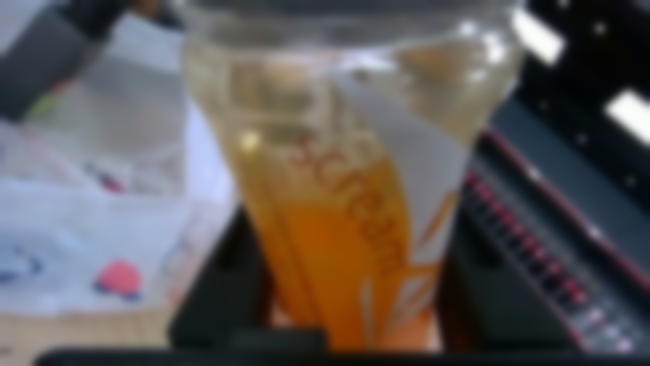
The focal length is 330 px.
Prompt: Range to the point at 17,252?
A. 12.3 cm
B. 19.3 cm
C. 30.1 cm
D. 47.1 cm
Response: B

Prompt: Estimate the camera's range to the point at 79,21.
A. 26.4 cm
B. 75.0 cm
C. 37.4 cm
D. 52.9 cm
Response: A

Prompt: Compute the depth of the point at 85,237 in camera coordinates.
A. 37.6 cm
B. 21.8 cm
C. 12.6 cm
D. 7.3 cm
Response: B

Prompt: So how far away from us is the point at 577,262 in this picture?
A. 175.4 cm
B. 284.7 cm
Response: A

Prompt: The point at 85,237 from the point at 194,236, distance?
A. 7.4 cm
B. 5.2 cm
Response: A

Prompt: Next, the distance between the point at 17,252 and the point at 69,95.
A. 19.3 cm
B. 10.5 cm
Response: A

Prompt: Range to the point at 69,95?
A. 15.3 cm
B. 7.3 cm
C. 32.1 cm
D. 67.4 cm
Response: C

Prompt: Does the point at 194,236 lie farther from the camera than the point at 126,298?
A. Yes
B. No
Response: A

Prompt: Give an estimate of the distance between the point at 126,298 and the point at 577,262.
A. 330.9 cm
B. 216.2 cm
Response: B

